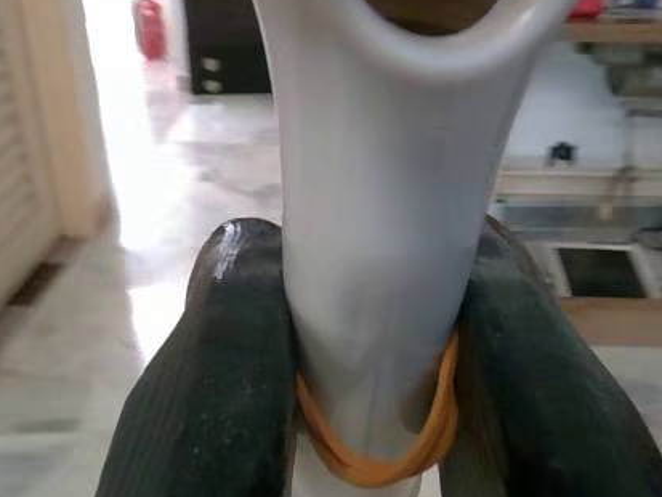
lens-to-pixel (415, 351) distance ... 72 mm
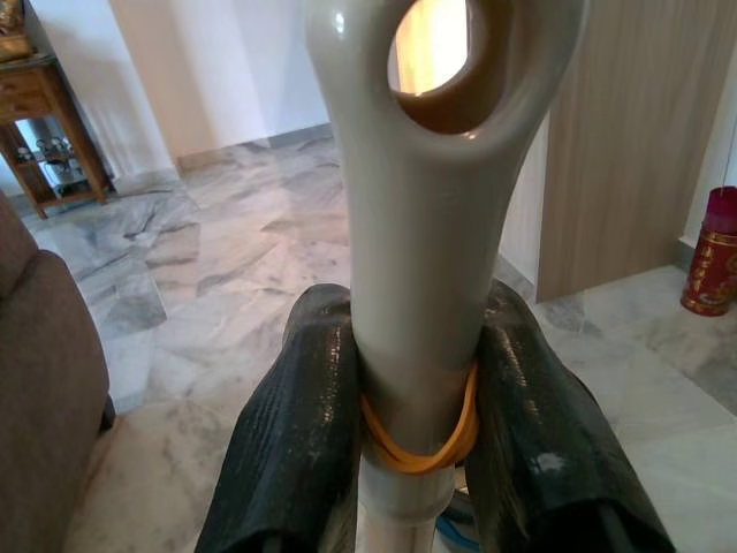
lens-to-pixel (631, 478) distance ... 60 mm
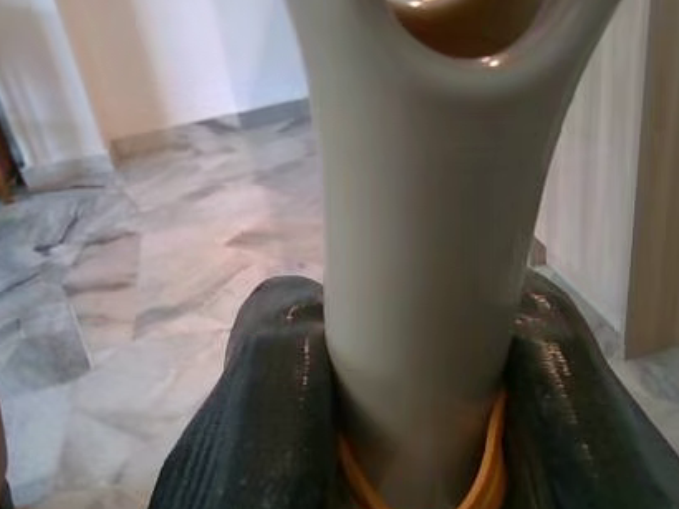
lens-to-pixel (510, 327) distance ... 69 mm
